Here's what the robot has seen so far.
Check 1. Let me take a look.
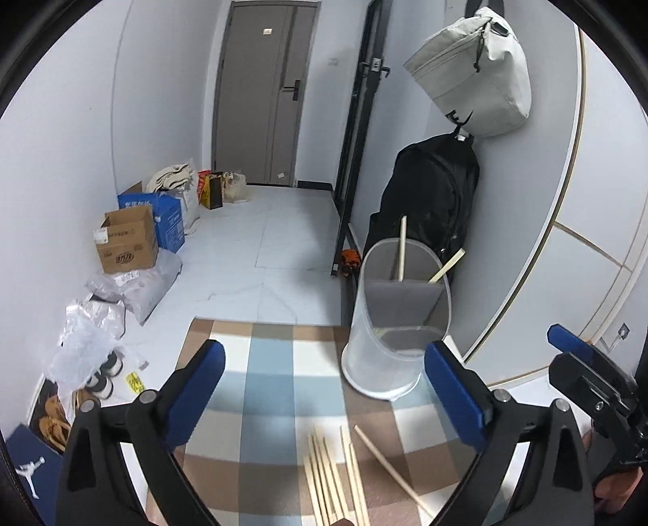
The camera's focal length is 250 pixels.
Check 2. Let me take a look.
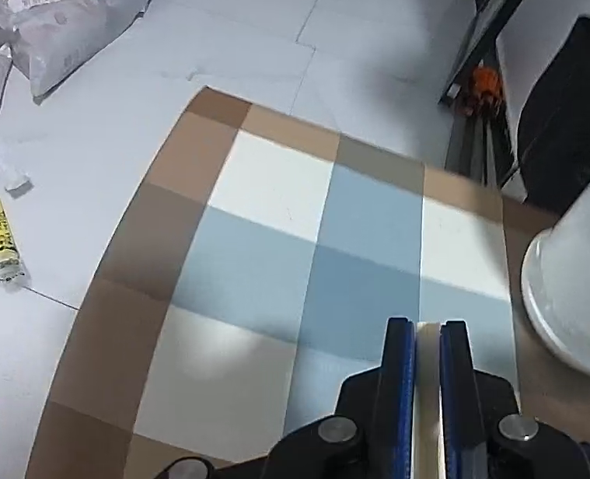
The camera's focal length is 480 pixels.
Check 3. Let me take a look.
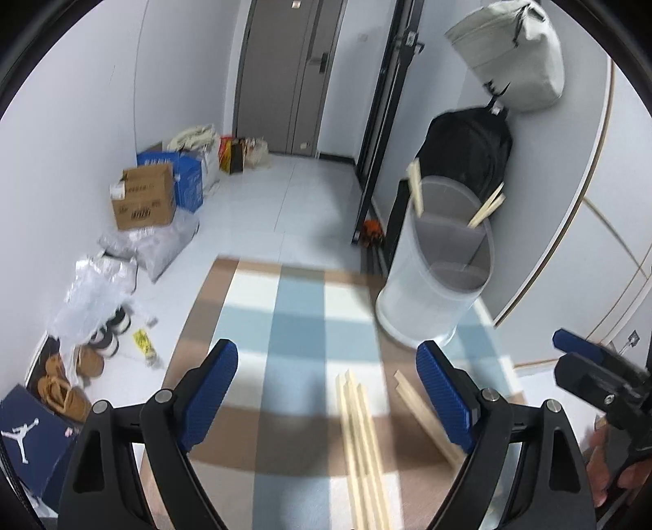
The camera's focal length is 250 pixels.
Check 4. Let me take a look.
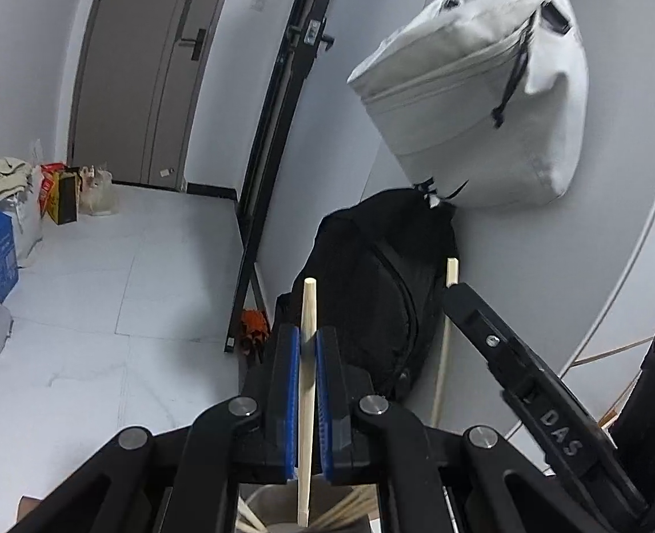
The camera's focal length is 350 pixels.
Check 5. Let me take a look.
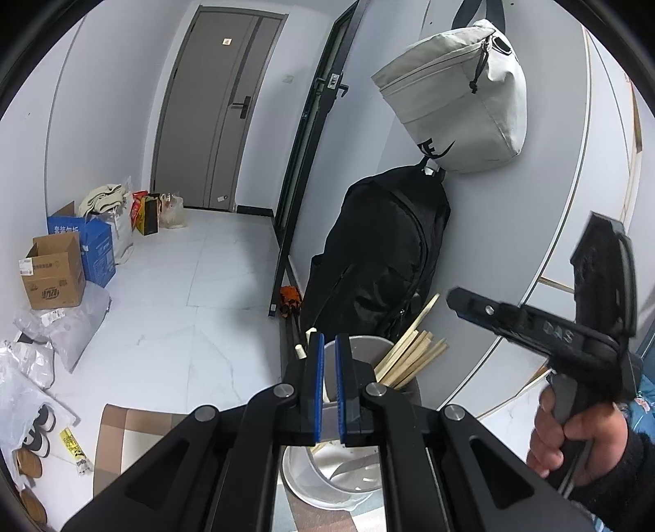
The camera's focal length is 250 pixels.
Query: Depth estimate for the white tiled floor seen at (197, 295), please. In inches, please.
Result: 42.1 inches
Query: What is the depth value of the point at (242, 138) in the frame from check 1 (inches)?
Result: 79.5 inches
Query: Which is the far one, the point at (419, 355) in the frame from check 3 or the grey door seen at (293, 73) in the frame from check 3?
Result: the grey door seen at (293, 73) in the frame from check 3
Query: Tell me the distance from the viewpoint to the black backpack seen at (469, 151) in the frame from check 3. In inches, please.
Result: 14.4 inches
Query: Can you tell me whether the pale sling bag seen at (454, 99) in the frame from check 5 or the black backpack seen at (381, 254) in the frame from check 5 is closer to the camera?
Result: the pale sling bag
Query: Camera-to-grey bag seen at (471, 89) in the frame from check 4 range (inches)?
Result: 9.0 inches
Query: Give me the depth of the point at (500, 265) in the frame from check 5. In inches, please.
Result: 12.4 inches
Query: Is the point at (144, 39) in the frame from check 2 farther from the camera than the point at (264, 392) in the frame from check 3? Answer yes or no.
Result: yes
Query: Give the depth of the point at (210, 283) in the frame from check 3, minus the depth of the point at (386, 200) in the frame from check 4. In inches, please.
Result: -6.4 inches
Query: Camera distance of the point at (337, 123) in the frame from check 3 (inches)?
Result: 79.5 inches
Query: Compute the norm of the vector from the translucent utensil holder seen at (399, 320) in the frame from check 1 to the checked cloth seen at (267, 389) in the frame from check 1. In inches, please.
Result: 7.3 inches
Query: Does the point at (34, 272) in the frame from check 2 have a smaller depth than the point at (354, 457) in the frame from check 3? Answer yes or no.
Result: no
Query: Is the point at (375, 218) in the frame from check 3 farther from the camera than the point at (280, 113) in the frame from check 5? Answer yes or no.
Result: no
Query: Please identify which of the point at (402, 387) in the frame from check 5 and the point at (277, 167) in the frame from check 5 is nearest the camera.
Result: the point at (402, 387) in the frame from check 5
